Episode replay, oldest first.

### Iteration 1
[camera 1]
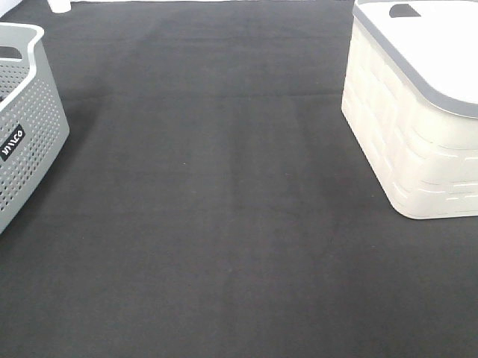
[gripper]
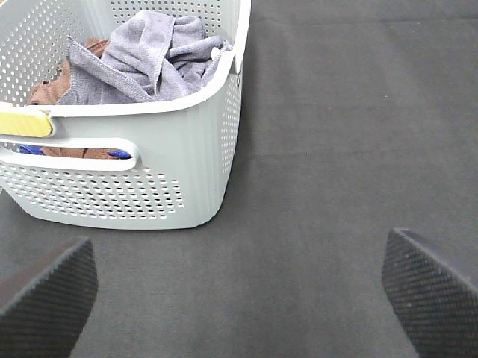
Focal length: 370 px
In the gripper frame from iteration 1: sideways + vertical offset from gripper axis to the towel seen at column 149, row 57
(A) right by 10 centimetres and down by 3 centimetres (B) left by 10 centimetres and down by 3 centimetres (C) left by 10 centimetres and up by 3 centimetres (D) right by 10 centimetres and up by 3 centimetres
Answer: (C) left by 10 centimetres and up by 3 centimetres
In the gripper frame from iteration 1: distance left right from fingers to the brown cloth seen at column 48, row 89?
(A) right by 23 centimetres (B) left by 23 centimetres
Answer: (B) left by 23 centimetres

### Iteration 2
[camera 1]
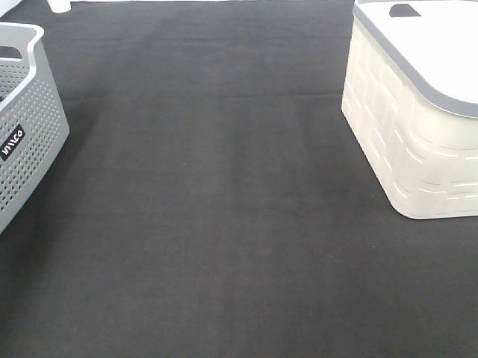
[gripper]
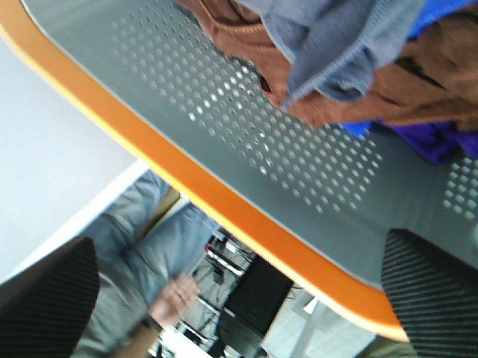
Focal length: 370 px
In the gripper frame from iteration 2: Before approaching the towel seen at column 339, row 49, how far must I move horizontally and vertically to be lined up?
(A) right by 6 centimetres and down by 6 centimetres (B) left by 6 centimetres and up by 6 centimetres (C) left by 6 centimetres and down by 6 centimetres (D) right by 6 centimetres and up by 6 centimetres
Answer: (D) right by 6 centimetres and up by 6 centimetres
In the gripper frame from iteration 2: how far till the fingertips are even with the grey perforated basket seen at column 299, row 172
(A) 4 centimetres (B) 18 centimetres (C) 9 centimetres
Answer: (B) 18 centimetres
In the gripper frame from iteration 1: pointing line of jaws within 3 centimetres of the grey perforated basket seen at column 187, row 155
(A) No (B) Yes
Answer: (A) No
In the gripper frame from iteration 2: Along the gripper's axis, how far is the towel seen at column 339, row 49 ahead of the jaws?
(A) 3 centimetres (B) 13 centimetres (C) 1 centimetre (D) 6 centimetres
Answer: (B) 13 centimetres
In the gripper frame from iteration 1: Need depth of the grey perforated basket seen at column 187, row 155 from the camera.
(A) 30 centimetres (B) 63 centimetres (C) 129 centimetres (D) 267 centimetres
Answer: (A) 30 centimetres
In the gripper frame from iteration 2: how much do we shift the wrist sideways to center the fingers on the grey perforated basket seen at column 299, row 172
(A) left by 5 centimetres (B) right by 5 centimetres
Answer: (B) right by 5 centimetres
